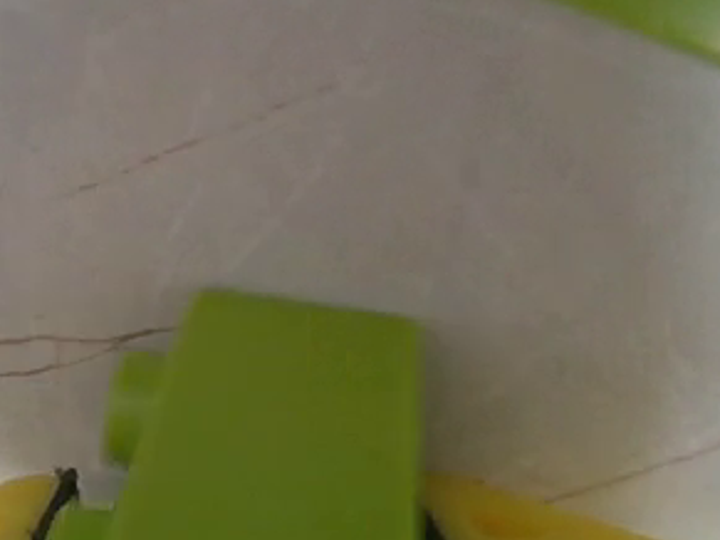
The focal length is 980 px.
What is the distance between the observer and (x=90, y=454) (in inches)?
3.74

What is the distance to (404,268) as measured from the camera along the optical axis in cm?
7.9

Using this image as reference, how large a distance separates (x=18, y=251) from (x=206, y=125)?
0.022 metres

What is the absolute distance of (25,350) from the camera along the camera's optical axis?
0.287 ft

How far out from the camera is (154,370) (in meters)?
0.080

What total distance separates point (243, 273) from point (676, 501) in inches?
1.69

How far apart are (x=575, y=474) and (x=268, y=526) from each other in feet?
0.121

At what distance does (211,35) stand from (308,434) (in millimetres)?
29

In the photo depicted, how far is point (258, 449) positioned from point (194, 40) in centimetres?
2.9

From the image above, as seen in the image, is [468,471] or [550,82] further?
[468,471]

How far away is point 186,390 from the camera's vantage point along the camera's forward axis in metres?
0.071

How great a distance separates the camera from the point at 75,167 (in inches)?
2.98

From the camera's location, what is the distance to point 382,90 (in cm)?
7.0

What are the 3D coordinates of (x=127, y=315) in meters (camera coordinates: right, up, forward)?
(-0.020, -0.004, 0.084)

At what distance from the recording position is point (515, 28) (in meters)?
0.067

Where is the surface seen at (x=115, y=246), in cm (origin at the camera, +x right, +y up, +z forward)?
(-2.1, 0.2, 8.0)

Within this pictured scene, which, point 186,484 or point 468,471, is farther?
point 468,471

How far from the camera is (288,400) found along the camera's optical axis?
0.237 feet

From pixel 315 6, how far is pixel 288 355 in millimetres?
27

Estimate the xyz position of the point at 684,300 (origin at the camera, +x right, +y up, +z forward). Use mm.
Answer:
(24, -2, 79)
